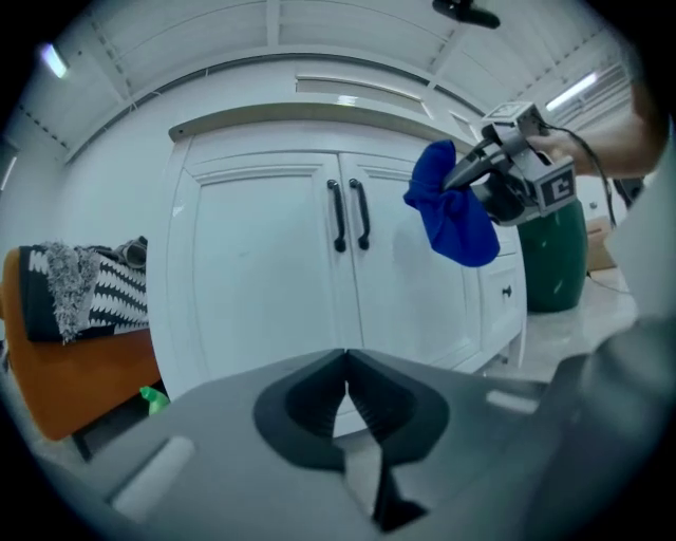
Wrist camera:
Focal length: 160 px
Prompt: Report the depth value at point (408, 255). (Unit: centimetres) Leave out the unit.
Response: 25.8

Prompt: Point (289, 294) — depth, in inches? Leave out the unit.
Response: 8.3

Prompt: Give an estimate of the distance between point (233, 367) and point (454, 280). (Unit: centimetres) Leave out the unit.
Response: 40.7

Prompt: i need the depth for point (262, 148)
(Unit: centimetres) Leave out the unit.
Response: 22.1

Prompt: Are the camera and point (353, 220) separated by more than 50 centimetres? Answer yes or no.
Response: No

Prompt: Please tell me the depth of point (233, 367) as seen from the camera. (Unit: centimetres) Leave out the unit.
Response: 18.1

